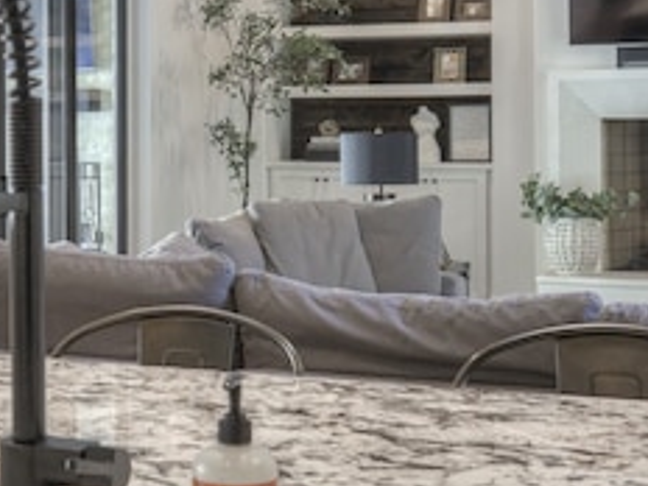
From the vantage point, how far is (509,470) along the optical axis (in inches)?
52.3

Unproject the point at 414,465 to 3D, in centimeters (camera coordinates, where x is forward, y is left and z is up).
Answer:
(134, -8, -20)

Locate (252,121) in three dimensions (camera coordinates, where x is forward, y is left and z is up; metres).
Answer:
(8.49, 0.43, 0.73)

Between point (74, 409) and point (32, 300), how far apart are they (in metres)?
0.59

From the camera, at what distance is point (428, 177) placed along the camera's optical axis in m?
8.23

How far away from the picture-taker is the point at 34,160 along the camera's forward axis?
1051 millimetres

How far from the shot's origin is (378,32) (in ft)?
27.5

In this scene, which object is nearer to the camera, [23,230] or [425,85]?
[23,230]

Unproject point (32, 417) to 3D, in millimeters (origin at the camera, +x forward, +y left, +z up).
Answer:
(1000, 209, -125)

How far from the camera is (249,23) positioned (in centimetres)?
812

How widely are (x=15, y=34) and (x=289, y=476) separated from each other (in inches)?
18.7

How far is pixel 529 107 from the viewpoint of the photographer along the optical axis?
8134 mm

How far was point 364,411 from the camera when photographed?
62.4 inches

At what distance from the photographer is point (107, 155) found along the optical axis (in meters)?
7.33

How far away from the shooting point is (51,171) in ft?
22.4

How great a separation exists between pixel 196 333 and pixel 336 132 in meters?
6.30

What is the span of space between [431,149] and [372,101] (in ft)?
1.83

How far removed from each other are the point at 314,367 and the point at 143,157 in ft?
14.9

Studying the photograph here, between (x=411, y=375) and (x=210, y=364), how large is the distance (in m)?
0.87
